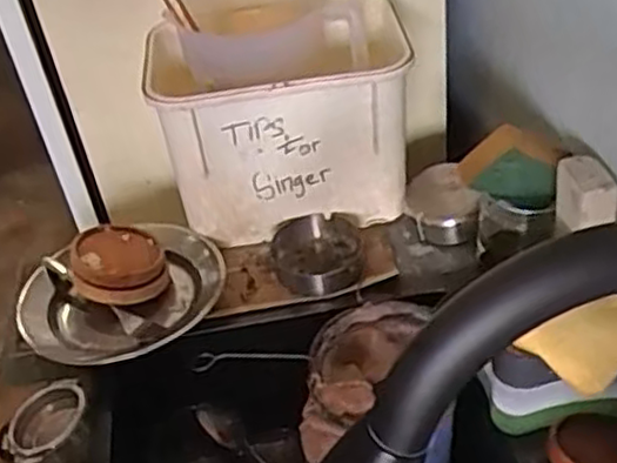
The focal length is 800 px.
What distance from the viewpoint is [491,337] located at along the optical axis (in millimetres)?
308

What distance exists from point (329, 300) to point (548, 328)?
0.888 feet

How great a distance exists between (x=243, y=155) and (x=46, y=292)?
26.0 centimetres

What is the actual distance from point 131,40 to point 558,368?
2.008 ft

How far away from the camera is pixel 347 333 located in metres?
0.802

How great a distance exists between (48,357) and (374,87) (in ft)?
1.375

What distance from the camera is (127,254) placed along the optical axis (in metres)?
0.883

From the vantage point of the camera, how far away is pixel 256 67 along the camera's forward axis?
867mm

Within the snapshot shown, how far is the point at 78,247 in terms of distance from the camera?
2.886ft

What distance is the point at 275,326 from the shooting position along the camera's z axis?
832 mm

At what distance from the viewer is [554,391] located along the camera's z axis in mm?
651

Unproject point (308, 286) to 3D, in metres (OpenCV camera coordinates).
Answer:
(0.000, 0.057, 0.836)

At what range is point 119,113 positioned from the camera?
1037 millimetres

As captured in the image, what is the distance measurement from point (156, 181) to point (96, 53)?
197 mm

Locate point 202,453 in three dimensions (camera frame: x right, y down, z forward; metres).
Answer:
(-0.124, 0.259, 0.940)

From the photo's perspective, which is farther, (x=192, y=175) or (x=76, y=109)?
(x=76, y=109)

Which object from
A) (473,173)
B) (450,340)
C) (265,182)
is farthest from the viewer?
(265,182)

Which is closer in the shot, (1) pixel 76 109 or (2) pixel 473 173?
(2) pixel 473 173

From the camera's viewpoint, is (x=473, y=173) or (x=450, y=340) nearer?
(x=450, y=340)

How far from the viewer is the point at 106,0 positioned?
2.981 feet

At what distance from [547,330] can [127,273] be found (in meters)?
0.438

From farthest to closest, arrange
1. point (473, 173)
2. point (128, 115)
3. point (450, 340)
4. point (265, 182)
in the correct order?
point (128, 115)
point (265, 182)
point (473, 173)
point (450, 340)

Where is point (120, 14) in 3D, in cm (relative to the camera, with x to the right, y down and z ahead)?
(-21.7, -25.0, 91.0)
